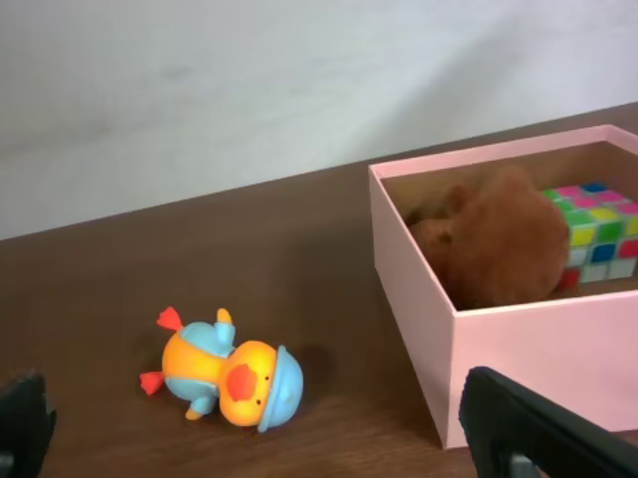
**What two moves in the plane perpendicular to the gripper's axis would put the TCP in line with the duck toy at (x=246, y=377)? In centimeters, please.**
Left 0.8 cm, down 11.7 cm.

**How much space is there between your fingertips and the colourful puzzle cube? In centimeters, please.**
~32.7 cm.

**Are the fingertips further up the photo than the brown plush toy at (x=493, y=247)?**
No.

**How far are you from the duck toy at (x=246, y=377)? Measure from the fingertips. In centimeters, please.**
~17.3 cm.

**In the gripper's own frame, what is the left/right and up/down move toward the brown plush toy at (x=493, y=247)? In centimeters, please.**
Right 15.5 cm, down 5.7 cm.

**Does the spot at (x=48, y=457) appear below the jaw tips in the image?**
Yes.

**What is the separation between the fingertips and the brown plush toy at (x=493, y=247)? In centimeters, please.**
~24.6 cm.

